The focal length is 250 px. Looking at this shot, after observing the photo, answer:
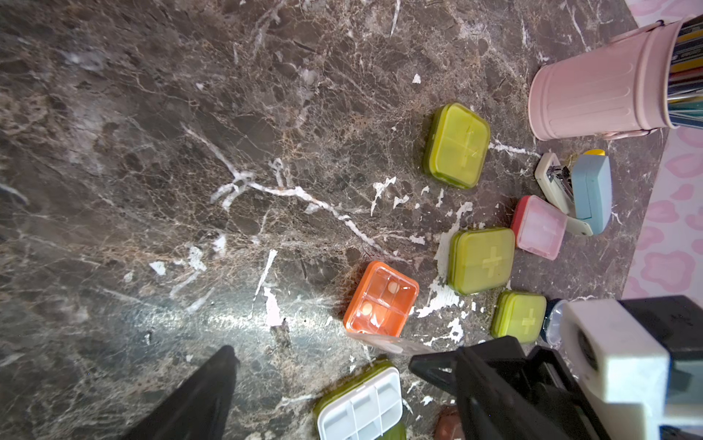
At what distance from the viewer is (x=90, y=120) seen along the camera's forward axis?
0.142 meters

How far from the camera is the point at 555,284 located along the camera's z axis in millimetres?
426

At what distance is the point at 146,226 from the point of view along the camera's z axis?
160mm

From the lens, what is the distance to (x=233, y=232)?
184mm

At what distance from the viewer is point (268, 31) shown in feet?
0.576

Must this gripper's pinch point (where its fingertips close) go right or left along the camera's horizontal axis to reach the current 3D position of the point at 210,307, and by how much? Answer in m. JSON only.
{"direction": "left", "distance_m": 0.099}

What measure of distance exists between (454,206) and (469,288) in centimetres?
9.0

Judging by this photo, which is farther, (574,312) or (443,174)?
(443,174)

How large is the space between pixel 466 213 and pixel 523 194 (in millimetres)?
119

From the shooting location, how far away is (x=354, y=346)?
0.249 meters

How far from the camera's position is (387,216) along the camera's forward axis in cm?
24.5

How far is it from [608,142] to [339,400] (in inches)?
23.54

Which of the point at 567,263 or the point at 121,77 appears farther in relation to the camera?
the point at 567,263

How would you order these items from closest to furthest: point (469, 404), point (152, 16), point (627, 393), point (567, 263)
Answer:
point (469, 404) < point (627, 393) < point (152, 16) < point (567, 263)

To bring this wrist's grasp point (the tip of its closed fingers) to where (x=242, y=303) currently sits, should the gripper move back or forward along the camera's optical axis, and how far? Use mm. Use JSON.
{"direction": "forward", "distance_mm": 98}

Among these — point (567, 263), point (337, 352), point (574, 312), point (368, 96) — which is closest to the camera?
point (574, 312)

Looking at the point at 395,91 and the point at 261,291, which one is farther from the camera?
the point at 395,91

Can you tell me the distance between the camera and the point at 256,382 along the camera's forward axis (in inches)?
8.20

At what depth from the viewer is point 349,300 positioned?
0.239 meters

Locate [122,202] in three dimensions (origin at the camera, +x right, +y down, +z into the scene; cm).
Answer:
(-13.7, -1.0, 15.3)

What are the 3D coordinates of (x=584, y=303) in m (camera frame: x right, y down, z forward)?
(0.123, 0.040, 0.125)

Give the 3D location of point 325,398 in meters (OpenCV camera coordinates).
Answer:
(-0.017, 0.162, 0.237)

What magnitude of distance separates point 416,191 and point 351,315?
0.134m

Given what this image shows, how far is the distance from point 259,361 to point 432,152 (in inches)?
9.35

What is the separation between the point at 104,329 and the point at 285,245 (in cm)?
12.4

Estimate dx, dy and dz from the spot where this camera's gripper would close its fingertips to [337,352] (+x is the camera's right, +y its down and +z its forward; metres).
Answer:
(-0.006, 0.072, 0.146)

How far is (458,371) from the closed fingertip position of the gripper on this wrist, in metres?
0.044
